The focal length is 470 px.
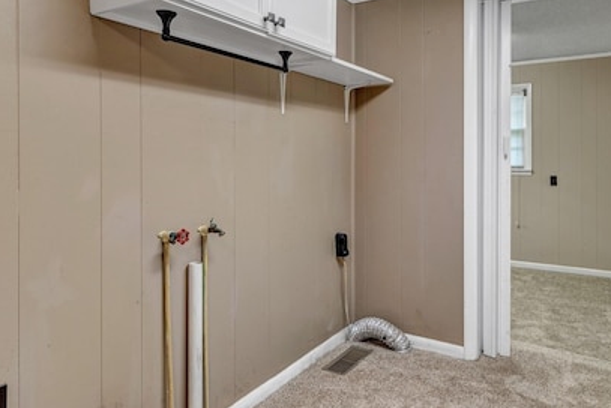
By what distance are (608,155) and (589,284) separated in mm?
1335

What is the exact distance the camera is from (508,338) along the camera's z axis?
2863mm

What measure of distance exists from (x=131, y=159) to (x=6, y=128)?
1.35 feet

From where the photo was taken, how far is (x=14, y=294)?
144 cm

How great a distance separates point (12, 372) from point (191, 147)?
958mm

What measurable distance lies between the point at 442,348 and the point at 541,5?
2510 millimetres

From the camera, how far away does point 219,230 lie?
2072mm

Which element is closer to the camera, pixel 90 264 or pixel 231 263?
pixel 90 264

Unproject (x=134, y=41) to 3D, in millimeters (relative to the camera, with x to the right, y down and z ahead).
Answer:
(-613, -590, 1702)

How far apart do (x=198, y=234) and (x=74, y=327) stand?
22.7 inches

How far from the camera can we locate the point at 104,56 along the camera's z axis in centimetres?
161

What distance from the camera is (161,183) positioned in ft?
6.04

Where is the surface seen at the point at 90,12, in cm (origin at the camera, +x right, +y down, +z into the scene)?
(-70, -63, 156)

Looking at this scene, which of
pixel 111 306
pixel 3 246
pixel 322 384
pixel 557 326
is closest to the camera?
pixel 3 246

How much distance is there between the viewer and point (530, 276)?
4.84 m

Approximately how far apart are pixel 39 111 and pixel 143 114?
0.36 metres

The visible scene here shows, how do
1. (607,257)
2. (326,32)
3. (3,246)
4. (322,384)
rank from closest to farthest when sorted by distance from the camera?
1. (3,246)
2. (326,32)
3. (322,384)
4. (607,257)

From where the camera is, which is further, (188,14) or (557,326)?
(557,326)

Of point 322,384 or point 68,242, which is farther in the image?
point 322,384

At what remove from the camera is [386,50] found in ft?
9.62

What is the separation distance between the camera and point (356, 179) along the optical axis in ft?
10.2

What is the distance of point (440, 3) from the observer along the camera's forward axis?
2.73 m

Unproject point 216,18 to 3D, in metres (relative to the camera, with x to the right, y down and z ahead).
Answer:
(-0.30, -0.63, 1.57)
